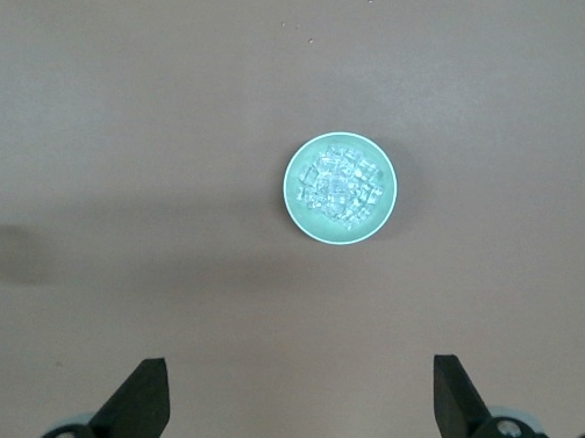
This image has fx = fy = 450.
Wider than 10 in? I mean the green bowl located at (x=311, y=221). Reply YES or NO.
NO
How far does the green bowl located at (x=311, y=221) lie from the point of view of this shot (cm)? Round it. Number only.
56
